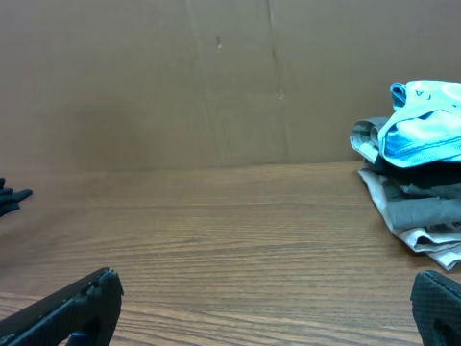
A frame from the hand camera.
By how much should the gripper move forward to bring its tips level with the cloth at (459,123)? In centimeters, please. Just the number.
24.3
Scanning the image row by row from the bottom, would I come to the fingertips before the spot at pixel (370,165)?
yes
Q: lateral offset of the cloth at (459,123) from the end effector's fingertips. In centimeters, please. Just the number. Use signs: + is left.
-19.9
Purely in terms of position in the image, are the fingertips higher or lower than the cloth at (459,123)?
lower
